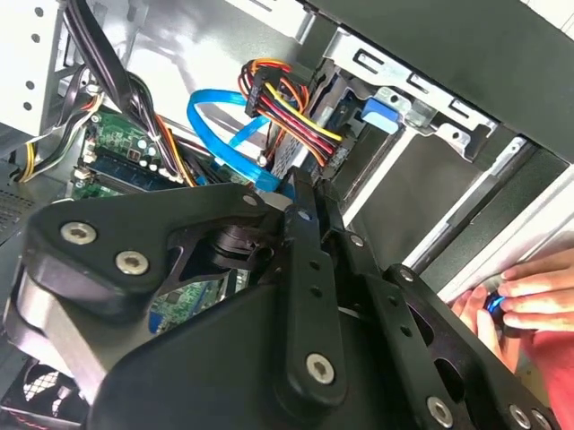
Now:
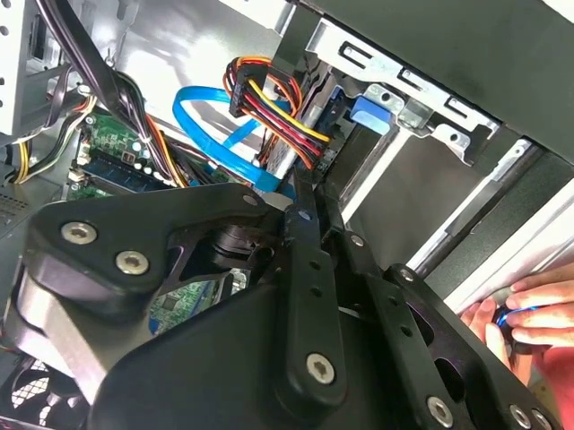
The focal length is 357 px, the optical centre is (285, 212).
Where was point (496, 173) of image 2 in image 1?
[494, 168]
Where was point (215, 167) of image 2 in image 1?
[221, 163]
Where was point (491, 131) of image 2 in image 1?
[490, 130]
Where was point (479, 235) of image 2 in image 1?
[478, 225]
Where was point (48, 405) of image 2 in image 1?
[59, 398]
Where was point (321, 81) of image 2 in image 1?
[328, 81]
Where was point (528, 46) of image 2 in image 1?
[525, 53]
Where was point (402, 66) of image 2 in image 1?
[411, 71]
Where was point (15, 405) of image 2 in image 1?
[27, 399]
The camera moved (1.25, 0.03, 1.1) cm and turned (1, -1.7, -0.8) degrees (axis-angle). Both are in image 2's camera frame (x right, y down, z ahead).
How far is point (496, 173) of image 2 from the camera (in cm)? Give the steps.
Same point in image 1: (494, 168)
Lens distortion: small
Corrected for the turn = (494, 168) rotated by (-1, 1.7, 0.8) degrees = (509, 177)
Shift in x = 509 - 496 = 13 px
Pixels from centre = 509 - 285 = 224 px
Depth = (focal length × move right - pixels from centre × move ahead) / shift = (357 × 1.25 - 224 × 1.1) / 13 = (446.25 - 246.4) / 13 = 199.85 / 13 = 15.4 cm
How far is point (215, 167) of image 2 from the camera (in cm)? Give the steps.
Same point in image 1: (221, 163)
Lens distortion: small
Corrected for the turn = (221, 163) rotated by (-1, 1.7, 0.8) degrees = (233, 169)
Shift in x = 233 - 215 = 18 px
Pixels from centre = 233 - 285 = -52 px
Depth = (focal length × move right - pixels from centre × move ahead) / shift = (357 × 1.25 - (-52) × 1.1) / 18 = (446.25 - (-57.2)) / 18 = 503.45 / 18 = 28.0 cm
